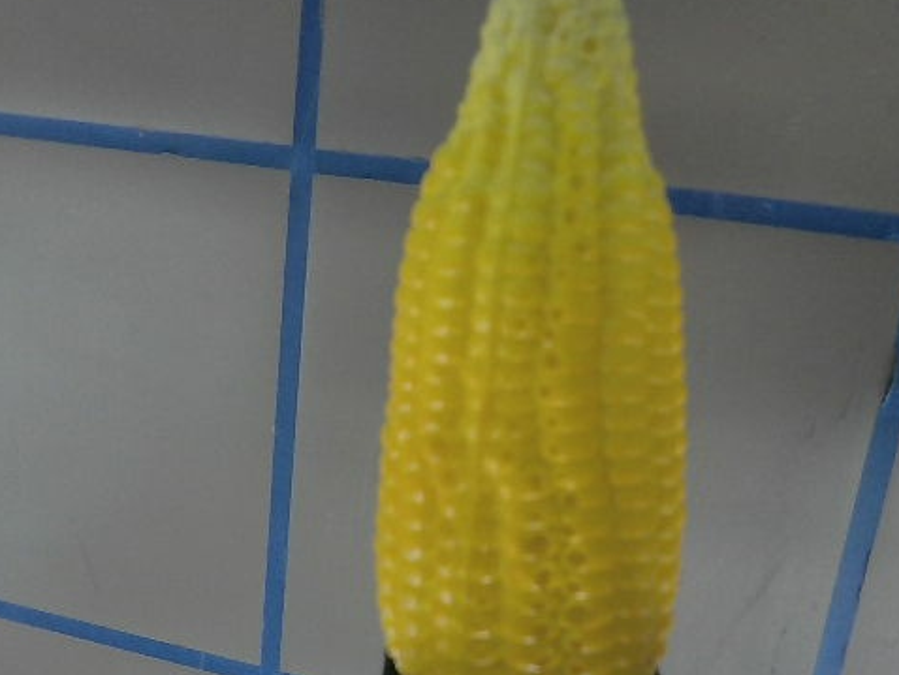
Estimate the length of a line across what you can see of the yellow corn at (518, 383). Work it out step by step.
Real size ≈ 4.0 cm
Edge pixels: (392, 383), (683, 383)
Size in the image = 683 − 392 = 291 px
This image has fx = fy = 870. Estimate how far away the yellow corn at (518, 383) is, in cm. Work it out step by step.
Depth = focal length × real size ÷ size in the image = 870 × 4.0 ÷ 291 = 12.0 cm
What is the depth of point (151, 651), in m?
0.421
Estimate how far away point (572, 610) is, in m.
0.115
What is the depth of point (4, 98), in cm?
37.7
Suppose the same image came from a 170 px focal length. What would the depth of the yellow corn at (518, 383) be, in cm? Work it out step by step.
Depth = focal length × real size ÷ size in the image = 170 × 4.0 ÷ 291 = 2.3 cm
